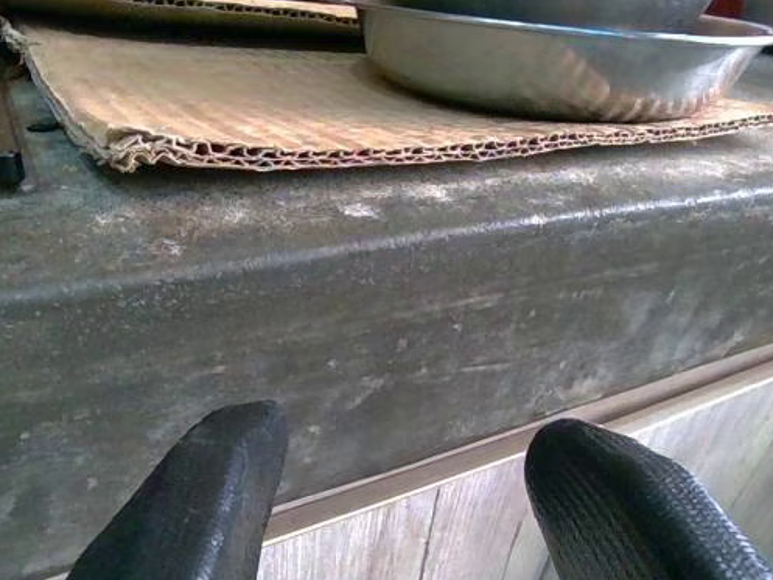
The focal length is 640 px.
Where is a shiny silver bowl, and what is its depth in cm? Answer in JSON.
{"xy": [549, 72], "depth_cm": 20.1}
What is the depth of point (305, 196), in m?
0.15
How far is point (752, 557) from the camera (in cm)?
6.2
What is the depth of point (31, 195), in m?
0.14
